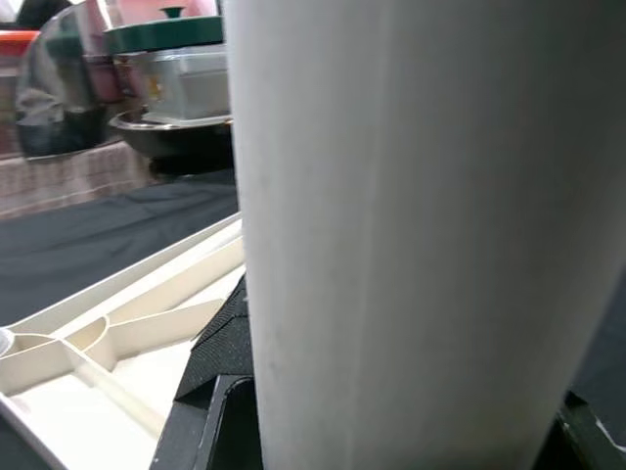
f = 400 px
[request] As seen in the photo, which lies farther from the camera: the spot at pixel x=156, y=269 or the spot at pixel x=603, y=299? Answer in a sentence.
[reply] Of the two, the spot at pixel x=156, y=269 and the spot at pixel x=603, y=299, the farther is the spot at pixel x=156, y=269.
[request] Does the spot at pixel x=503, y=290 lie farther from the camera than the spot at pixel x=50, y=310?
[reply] no
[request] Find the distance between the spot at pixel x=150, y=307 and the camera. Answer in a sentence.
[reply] In camera coordinates, the spot at pixel x=150, y=307 has a depth of 35.4 cm.
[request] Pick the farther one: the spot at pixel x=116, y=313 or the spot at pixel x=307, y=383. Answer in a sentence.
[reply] Between the spot at pixel x=116, y=313 and the spot at pixel x=307, y=383, the object deeper in the scene is the spot at pixel x=116, y=313.
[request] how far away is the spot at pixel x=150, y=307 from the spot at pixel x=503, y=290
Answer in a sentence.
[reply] The actual distance between the spot at pixel x=503, y=290 and the spot at pixel x=150, y=307 is close to 35.6 cm.
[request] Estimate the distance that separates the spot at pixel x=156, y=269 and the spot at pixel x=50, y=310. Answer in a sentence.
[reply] Between the spot at pixel x=156, y=269 and the spot at pixel x=50, y=310, the distance is 9.8 cm.
